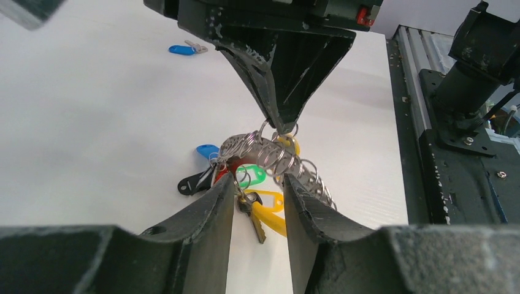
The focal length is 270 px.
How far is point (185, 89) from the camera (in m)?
0.384
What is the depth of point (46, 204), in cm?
24.5
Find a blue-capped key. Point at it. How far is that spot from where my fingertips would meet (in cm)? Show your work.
Where the fingertips would meet: at (258, 180), depth ~ 14.9 cm
Blue-capped key: at (184, 50), depth ~ 45.0 cm
Ahead = object depth - fingertip depth = 45.0 - 14.9 = 30.1 cm
Right of the fingertips ~ -13.0 cm
Down from the fingertips ~ -18.6 cm
Straight-line distance = sqrt(ahead**2 + right**2 + down**2) = sqrt(30.1**2 + (-13.0)**2 + (-18.6)**2) = 37.7 cm
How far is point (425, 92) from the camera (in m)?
0.421
